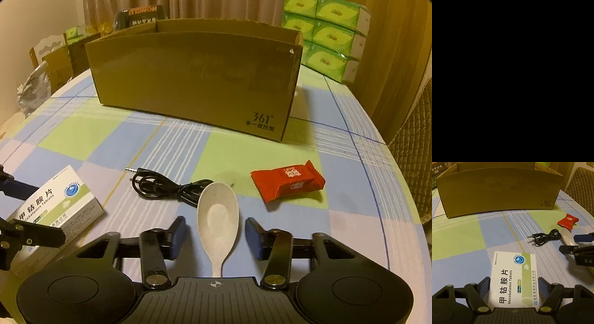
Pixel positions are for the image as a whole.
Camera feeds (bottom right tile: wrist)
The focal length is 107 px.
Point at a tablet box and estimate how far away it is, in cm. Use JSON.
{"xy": [515, 265], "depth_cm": 14.5}
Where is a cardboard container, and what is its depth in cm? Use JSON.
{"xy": [499, 190], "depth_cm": 22.5}
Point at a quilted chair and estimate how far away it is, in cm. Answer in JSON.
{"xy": [588, 190], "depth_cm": 59.5}
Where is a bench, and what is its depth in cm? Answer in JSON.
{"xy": [452, 236], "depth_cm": 21.3}
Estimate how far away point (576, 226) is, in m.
0.286
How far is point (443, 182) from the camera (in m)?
0.157
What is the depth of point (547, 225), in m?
0.267
